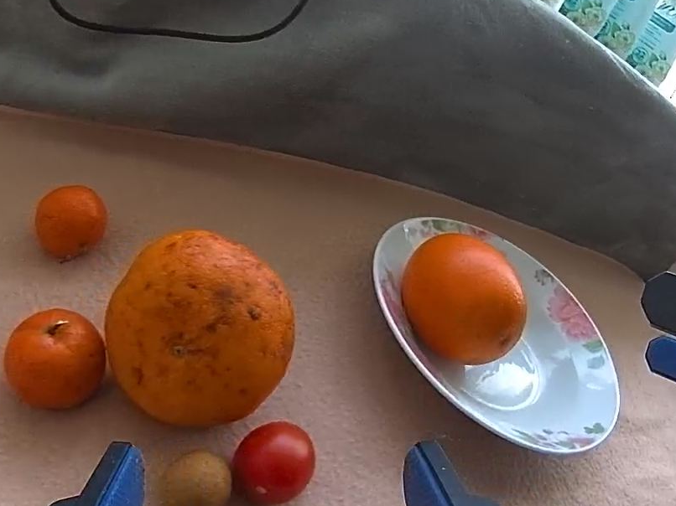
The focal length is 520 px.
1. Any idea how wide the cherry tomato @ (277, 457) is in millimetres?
31 millimeters
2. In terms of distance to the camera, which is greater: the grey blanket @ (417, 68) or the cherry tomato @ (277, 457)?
the grey blanket
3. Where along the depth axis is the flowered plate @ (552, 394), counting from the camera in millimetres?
284 millimeters
